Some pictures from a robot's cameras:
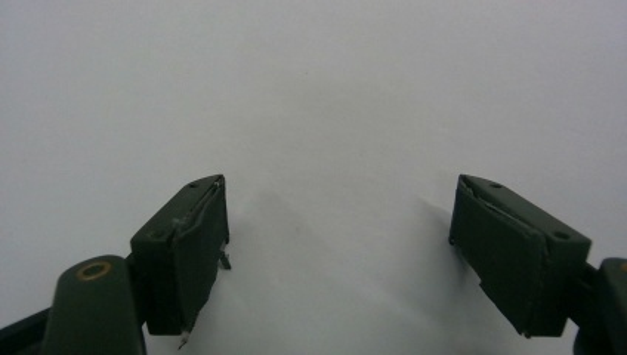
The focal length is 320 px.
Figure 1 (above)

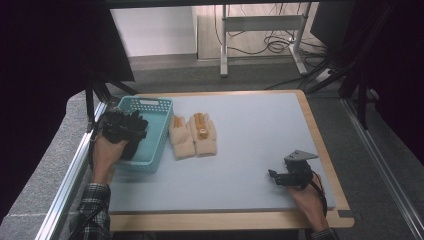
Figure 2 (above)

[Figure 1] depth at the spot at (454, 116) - 5.3 inches
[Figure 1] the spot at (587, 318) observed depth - 2.4 inches
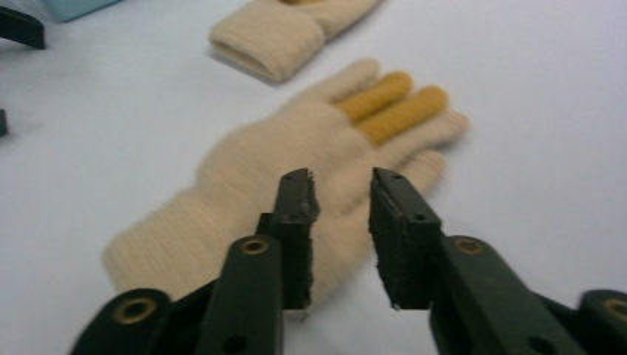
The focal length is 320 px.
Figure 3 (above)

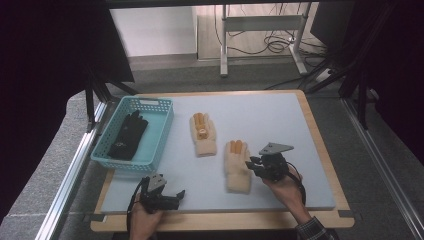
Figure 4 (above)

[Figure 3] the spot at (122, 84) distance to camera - 9.2 inches
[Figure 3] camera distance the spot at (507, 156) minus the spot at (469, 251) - 4.3 inches
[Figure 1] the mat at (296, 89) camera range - 5.6 inches
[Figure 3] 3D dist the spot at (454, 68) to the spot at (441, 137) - 2.8 inches
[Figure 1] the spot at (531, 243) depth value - 2.5 inches
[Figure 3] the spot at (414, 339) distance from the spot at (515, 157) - 4.5 inches
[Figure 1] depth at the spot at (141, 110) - 5.4 inches
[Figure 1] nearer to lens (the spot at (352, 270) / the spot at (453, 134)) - the spot at (352, 270)
